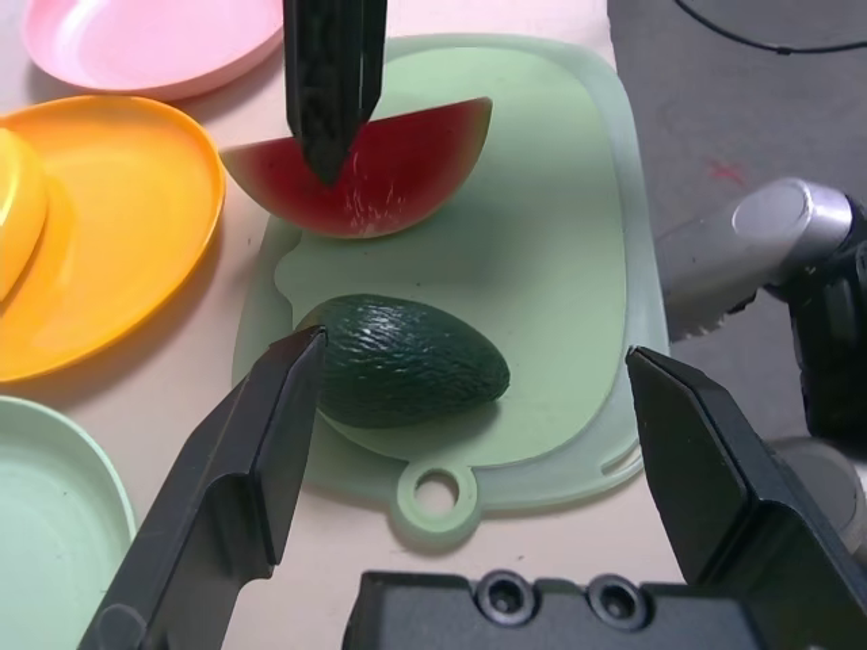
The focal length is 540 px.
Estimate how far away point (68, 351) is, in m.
0.257
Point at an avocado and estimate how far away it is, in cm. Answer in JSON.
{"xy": [408, 364], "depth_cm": 19.3}
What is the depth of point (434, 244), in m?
0.288
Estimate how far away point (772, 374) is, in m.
1.113
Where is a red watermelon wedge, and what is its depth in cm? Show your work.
Location: (411, 161)
Opposite edges: (258, 201), (477, 157)
Size in the image = sqrt((477 - 258)**2 + (201 - 157)**2) = 223 px
True size ~ 10.6 cm
Distance = focal length * true size / size in the image = 540 * 10.6 / 223 = 25.7 cm
